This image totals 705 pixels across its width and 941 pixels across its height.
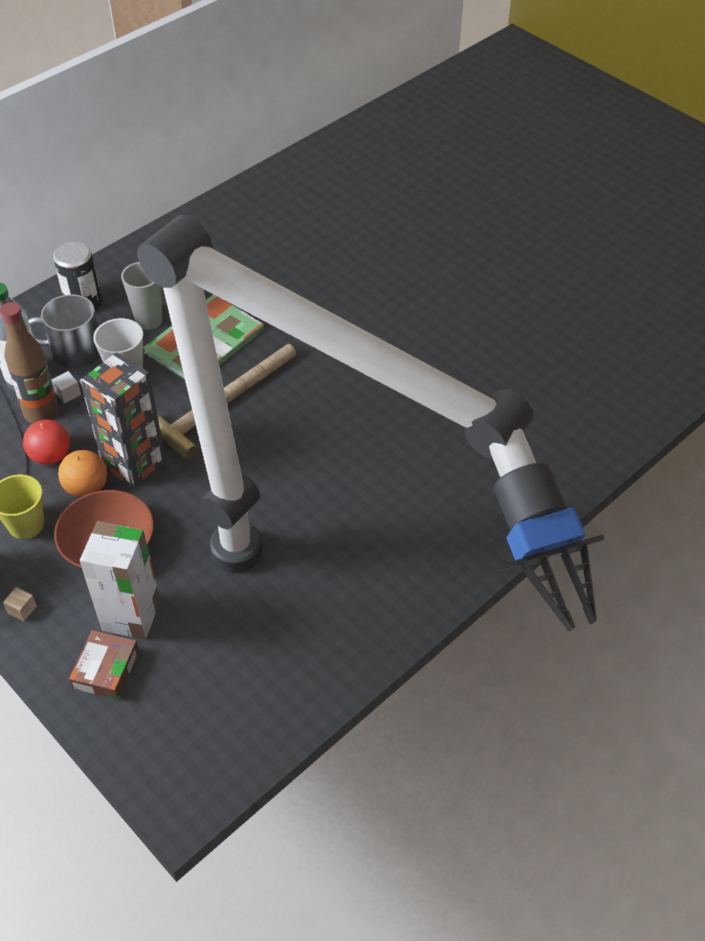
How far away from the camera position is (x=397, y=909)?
2020 millimetres

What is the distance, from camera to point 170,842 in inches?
57.60

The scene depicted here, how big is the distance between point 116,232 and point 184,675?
45.94 inches

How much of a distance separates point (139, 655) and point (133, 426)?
0.347m

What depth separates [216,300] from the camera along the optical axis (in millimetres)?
2075

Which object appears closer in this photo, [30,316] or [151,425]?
[151,425]

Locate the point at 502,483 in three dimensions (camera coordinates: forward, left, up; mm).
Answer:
(1336, -175, -16)

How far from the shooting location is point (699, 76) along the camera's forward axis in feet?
7.847

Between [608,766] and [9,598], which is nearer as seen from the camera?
[9,598]

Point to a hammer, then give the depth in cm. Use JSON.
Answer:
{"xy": [232, 391], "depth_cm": 192.3}

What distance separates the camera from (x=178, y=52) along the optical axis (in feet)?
7.429

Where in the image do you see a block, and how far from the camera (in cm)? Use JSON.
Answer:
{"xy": [66, 387], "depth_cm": 191.4}

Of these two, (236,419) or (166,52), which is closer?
(236,419)

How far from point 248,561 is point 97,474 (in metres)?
0.280

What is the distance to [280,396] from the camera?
1947mm

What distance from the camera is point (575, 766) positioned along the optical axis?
7.183ft

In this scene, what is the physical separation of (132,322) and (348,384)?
1.243 feet

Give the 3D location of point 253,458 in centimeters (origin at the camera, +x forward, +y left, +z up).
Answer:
(186.2, 16.0, 2.0)

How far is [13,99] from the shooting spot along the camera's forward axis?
205.9 centimetres
